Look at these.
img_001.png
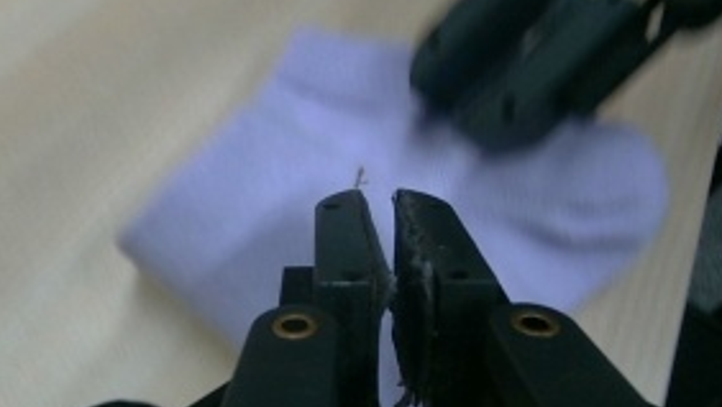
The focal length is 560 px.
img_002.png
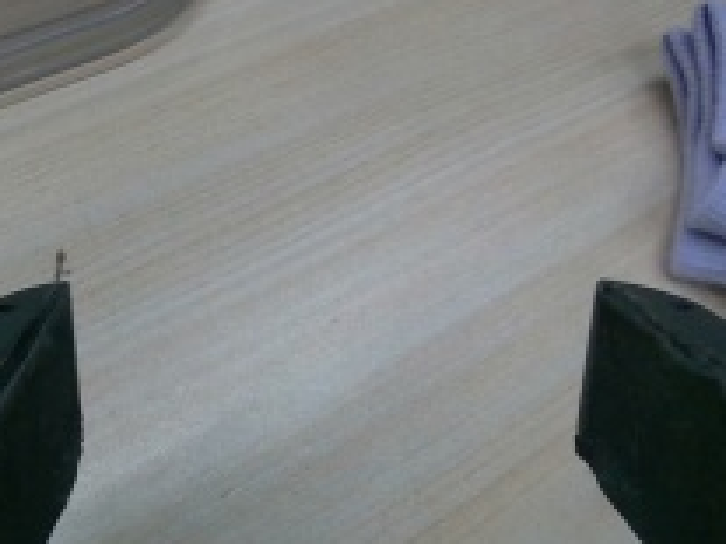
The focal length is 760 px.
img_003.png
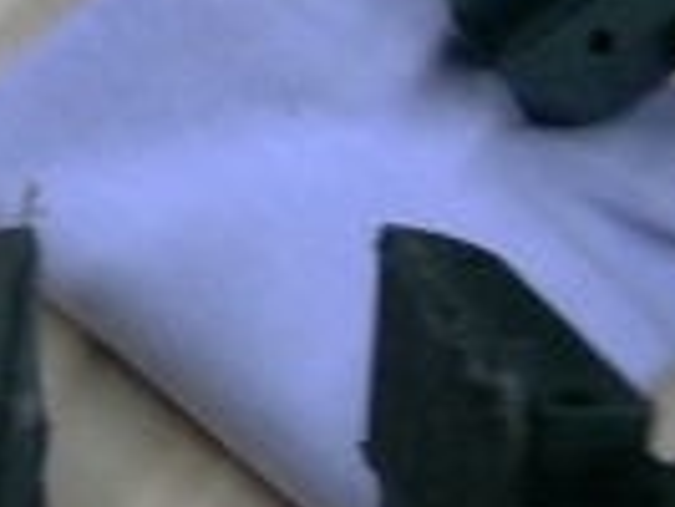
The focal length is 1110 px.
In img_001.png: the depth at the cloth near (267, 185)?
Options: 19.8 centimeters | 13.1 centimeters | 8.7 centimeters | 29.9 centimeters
13.1 centimeters
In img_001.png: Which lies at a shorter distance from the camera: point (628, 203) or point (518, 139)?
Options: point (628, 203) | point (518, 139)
point (518, 139)
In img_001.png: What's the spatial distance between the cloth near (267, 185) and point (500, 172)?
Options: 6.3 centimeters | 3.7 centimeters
6.3 centimeters
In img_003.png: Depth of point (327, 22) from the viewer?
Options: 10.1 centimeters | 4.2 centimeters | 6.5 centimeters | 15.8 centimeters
15.8 centimeters
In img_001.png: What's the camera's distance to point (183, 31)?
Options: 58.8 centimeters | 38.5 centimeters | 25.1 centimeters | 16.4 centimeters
16.4 centimeters
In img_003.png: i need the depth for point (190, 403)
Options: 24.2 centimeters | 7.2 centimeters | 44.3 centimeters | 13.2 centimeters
13.2 centimeters
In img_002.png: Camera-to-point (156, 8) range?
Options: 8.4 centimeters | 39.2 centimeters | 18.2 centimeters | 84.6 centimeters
18.2 centimeters
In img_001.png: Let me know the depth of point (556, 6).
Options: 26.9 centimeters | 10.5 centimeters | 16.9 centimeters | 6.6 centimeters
10.5 centimeters
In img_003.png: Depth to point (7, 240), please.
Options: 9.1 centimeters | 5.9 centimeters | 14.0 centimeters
9.1 centimeters
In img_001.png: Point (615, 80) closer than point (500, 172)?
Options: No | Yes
Yes
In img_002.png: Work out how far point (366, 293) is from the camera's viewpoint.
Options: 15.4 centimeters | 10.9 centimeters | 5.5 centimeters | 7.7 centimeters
15.4 centimeters
